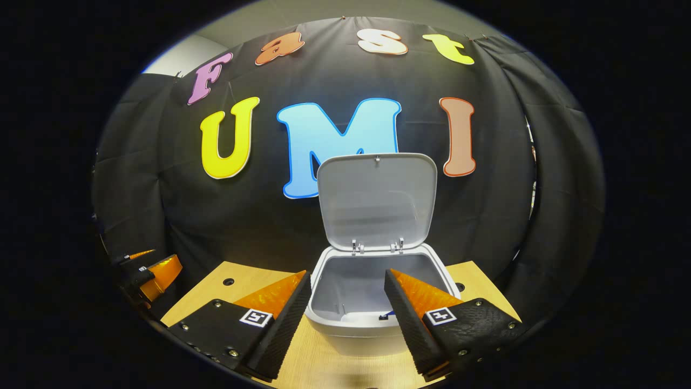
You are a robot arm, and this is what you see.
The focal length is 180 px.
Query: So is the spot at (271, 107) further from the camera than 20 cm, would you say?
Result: yes
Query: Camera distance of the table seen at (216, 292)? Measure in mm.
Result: It's 408 mm away.
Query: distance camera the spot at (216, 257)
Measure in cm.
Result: Its depth is about 57.2 cm.
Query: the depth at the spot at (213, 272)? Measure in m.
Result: It's 0.518 m away.
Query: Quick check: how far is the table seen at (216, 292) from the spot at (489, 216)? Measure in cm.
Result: roughly 105.8 cm
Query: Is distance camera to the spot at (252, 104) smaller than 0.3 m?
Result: no
